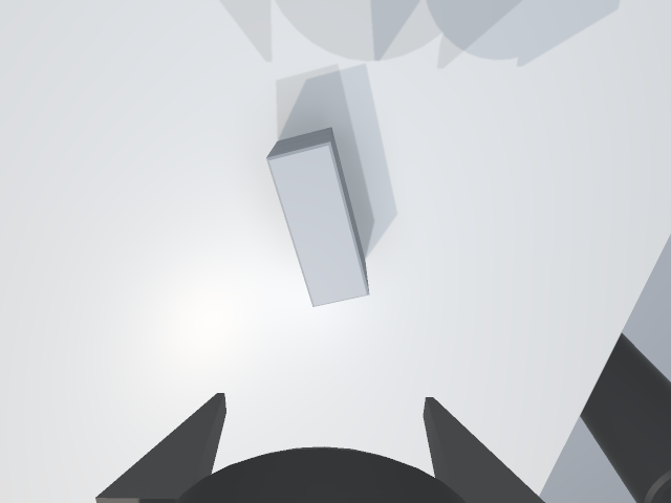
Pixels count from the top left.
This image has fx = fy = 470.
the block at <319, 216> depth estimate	246 millimeters
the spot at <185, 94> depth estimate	269 millimeters
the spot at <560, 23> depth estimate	253 millimeters
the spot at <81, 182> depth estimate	291 millimeters
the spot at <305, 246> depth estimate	253 millimeters
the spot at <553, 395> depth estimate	355 millimeters
